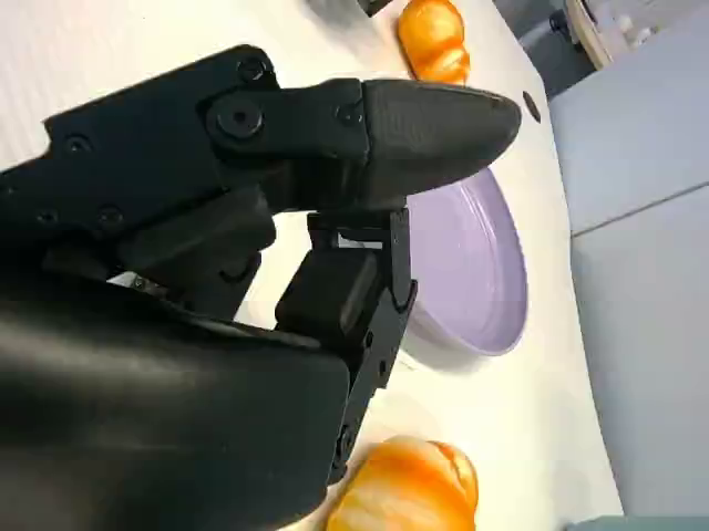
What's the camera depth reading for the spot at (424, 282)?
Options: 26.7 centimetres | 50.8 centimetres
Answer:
26.7 centimetres
